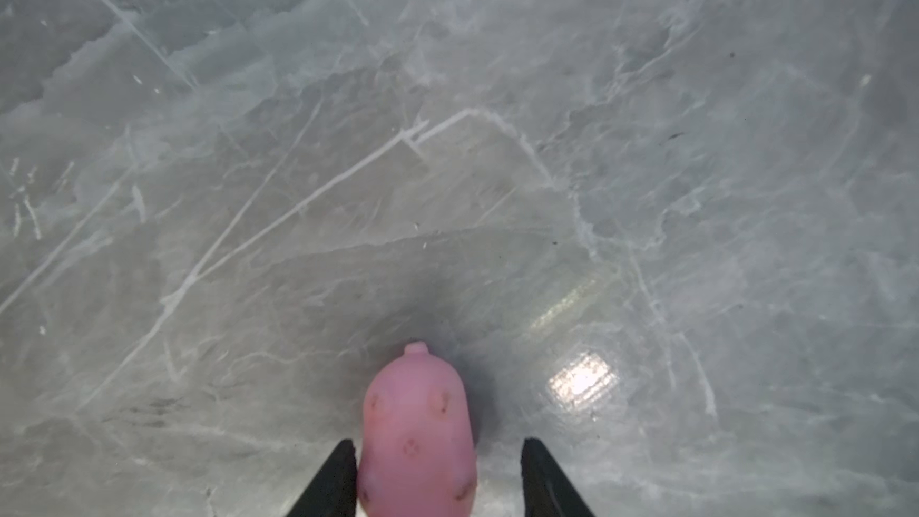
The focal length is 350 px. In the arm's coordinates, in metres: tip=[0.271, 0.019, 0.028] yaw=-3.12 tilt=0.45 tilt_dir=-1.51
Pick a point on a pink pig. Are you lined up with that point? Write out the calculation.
Pink pig: pixel (418, 455)
Spot straight below the gripper: (443, 460)
Error right in the picture: about -0.006 m
Error up in the picture: about 0.005 m
Picture right, in the arm's axes = (cos(yaw), sin(yaw)) = (cos(-3.12), sin(-3.12)) = (-1.000, -0.022)
Picture up, in the arm's axes = (-sin(yaw), cos(yaw)) = (0.022, -1.000)
Move = error right * picture right + error up * picture up = -0.006 * (-1.000, -0.022) + 0.005 * (0.022, -1.000) = (0.006, -0.005) m
Goal = tip + move = (0.271, 0.019) + (0.006, -0.005) = (0.277, 0.014) m
Length of the move = sqrt(0.006^2 + (-0.005)^2) = 0.008 m
Lined up (within 0.02 m)? 0.008 < 0.02, so yes
